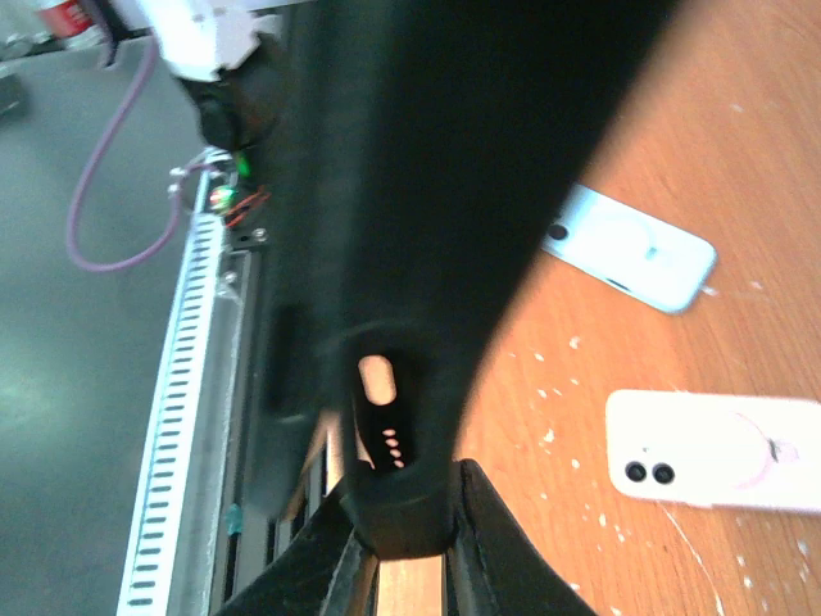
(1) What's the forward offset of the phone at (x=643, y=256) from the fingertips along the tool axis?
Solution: Roughly 12.9 inches
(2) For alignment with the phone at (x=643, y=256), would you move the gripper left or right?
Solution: Right
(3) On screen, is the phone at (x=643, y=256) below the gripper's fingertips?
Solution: No
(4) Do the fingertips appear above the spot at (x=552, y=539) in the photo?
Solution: Yes
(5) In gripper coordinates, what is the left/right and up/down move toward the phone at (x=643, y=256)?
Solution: 7.5 inches right, 3.4 inches down
